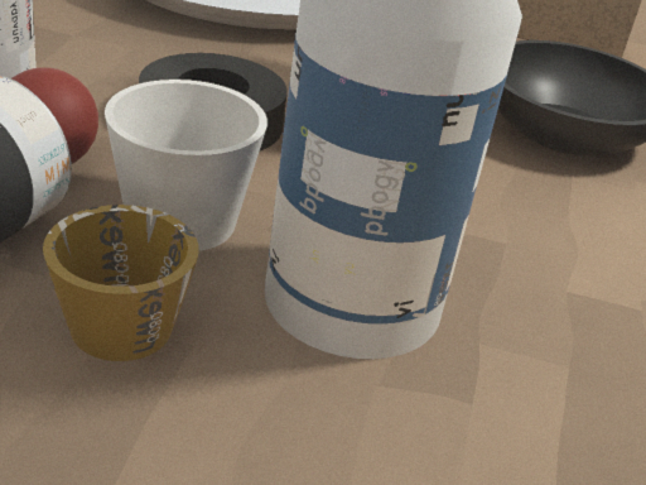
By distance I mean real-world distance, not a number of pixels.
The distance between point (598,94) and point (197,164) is 26 cm.
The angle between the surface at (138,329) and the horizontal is 77°.
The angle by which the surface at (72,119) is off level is 66°.
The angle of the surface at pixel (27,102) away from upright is 61°.
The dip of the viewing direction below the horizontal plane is 34°.
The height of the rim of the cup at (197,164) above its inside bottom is 4 cm.
